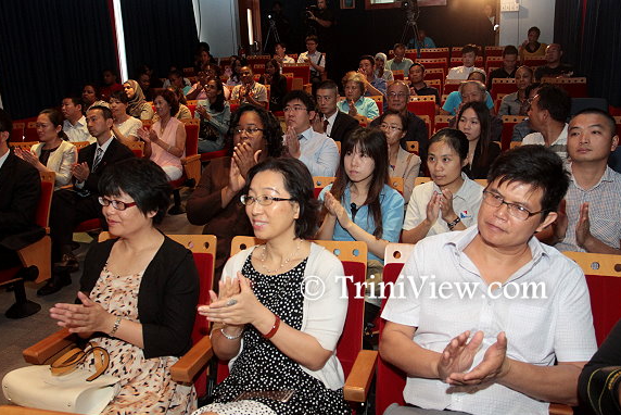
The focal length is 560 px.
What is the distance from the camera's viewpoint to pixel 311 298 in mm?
1824

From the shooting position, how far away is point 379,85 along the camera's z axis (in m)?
8.35

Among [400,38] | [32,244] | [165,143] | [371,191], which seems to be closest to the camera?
[371,191]

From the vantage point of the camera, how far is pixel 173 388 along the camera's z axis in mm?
1994

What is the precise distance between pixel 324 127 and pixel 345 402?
3505 mm

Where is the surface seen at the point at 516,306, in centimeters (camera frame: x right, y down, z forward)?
(58, 28, 159)

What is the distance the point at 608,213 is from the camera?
2.55 m

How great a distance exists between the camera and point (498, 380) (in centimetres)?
150

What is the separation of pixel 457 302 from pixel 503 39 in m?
12.2

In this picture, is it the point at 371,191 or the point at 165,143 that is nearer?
the point at 371,191

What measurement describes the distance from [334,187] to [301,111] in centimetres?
141

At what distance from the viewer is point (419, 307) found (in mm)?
1704

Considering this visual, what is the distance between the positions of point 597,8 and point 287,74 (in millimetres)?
5070

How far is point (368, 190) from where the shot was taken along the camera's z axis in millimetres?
2812

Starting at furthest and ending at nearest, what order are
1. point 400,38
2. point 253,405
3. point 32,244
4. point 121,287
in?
point 400,38, point 32,244, point 121,287, point 253,405

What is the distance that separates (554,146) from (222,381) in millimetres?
2815

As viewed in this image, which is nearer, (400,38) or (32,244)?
(32,244)

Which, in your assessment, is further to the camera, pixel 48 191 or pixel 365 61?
pixel 365 61

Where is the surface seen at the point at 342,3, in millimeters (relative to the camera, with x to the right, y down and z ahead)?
(826, -5257, 14606)

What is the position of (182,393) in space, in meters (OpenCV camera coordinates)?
(-0.46, 0.68, 2.03)

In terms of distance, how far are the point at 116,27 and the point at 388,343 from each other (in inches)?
425

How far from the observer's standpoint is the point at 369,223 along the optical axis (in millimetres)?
2759

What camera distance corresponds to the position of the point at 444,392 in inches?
63.3
